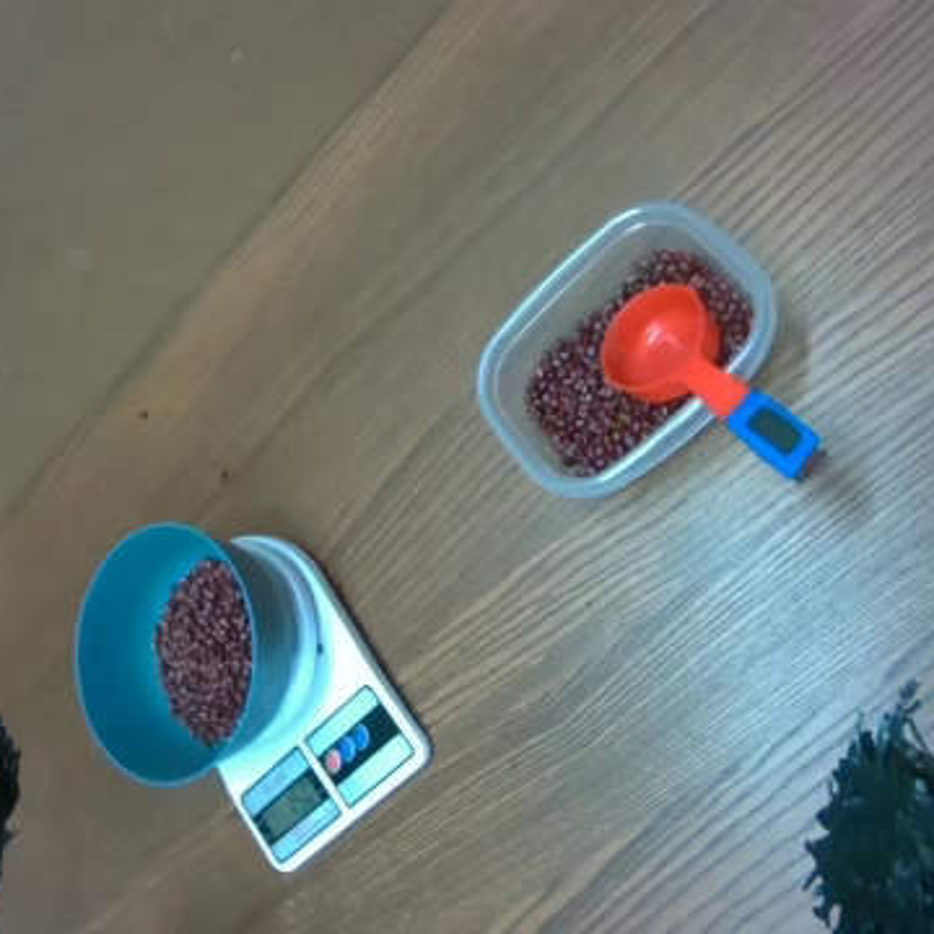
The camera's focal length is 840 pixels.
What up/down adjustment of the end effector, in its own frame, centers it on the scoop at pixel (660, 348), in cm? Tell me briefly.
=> Shift 6.5 cm down.
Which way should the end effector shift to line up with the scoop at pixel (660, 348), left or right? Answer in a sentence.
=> To line up with the scoop at pixel (660, 348), the gripper must shift right.
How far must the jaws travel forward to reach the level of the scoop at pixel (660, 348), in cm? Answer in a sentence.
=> The approach depth from the fingertips to the scoop at pixel (660, 348) is about 37.9 cm.
